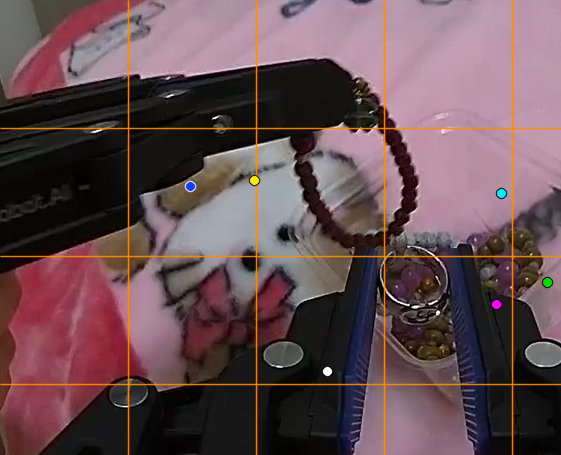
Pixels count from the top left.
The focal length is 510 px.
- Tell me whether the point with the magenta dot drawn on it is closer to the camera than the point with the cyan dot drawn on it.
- Yep.
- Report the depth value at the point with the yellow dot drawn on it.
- Roughly 33 centimeters.
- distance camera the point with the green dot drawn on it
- Roughly 22 centimeters.
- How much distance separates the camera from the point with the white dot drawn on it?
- Roughly 9 centimeters.
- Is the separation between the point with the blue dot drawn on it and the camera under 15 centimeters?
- Nope.
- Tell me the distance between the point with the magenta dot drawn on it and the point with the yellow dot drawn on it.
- Roughly 25 centimeters.
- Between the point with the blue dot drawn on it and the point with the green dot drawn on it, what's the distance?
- Roughly 24 centimeters.
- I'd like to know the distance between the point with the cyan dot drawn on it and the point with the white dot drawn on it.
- Roughly 22 centimeters.
